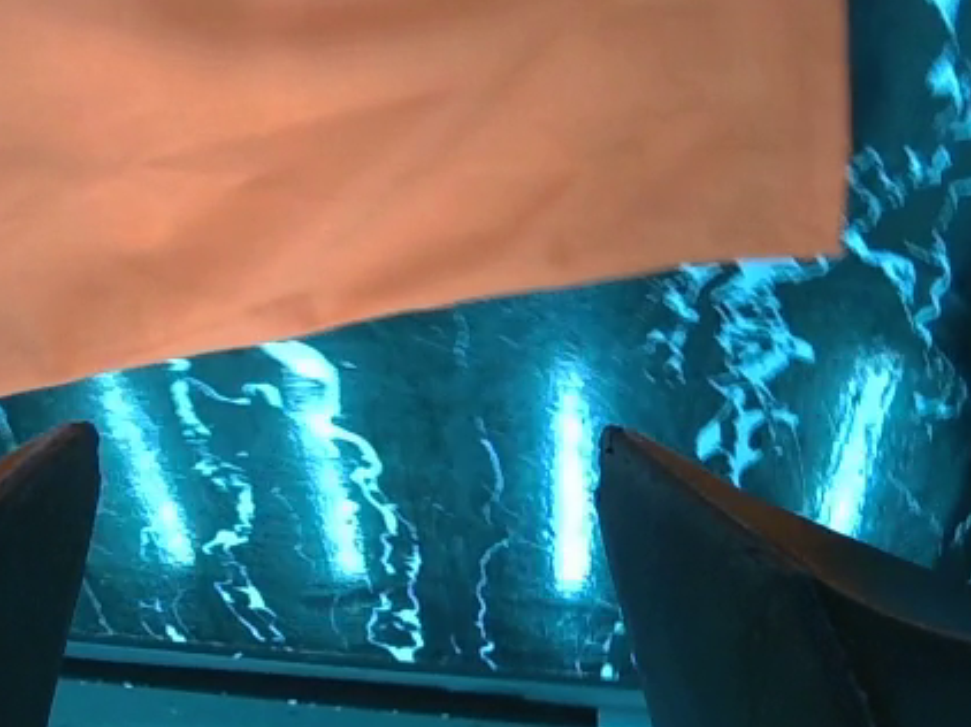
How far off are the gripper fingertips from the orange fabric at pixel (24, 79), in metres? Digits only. 0.150
